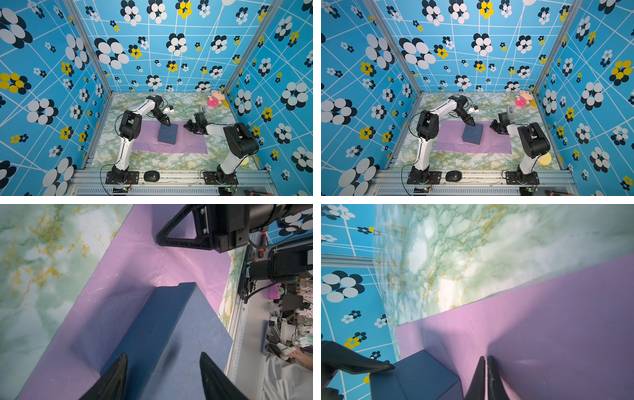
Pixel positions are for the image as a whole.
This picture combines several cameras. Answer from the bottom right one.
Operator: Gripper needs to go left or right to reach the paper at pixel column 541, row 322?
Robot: Right
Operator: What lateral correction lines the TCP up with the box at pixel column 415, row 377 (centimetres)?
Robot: 9.3 cm left
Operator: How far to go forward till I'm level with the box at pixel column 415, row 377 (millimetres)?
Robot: 24 mm
